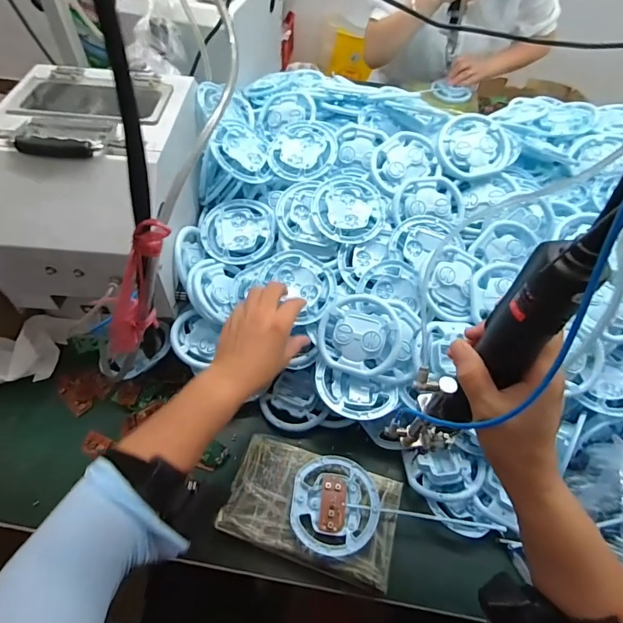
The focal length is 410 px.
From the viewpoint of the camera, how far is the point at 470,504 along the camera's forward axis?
20.11 inches

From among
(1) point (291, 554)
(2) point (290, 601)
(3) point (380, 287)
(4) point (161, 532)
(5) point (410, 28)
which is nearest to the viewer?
(4) point (161, 532)

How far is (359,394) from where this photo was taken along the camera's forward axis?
0.510 metres

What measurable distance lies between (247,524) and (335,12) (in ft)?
7.080

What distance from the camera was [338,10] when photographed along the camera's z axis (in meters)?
1.886

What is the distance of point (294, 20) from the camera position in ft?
6.134

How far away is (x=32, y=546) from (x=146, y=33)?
77.8 cm

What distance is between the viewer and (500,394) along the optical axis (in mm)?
298

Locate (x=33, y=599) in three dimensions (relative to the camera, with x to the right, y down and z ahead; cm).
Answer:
(-19.5, 20.2, 28.9)

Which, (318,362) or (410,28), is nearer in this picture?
(318,362)

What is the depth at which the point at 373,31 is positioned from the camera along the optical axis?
3.421 ft

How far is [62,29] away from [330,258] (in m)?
0.678

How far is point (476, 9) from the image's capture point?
105.8 cm

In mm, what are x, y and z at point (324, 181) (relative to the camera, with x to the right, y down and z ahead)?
(20, -190, 604)

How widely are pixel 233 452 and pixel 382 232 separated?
1.191 ft

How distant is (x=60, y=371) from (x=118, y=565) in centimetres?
36.2

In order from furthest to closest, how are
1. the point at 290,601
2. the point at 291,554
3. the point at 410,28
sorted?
the point at 410,28 → the point at 290,601 → the point at 291,554

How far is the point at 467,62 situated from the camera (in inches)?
41.94

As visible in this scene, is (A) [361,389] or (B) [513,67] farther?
(B) [513,67]

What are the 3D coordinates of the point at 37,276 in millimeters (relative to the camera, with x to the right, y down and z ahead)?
(-368, -47, 554)

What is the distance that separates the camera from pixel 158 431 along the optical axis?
0.368m

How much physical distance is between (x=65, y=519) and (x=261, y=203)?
0.451 metres

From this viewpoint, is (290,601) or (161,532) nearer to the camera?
(161,532)
